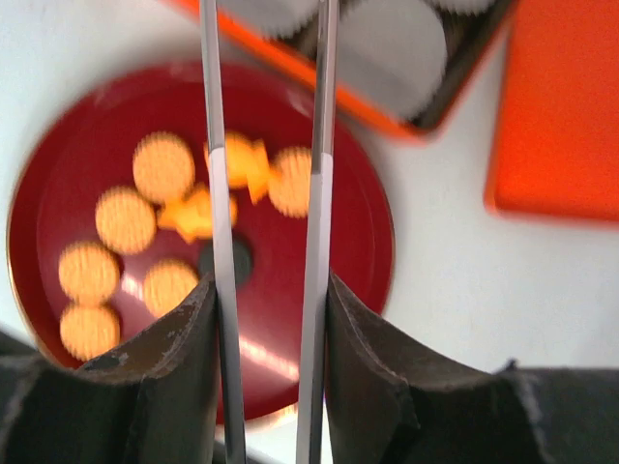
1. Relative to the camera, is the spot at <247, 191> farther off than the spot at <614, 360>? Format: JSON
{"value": false}
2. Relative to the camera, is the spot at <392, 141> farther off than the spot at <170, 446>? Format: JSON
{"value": true}
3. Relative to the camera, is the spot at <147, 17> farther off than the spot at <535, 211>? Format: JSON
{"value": false}
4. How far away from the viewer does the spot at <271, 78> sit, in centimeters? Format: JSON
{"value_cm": 30.5}
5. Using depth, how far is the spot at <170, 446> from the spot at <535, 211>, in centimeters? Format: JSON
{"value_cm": 37.0}
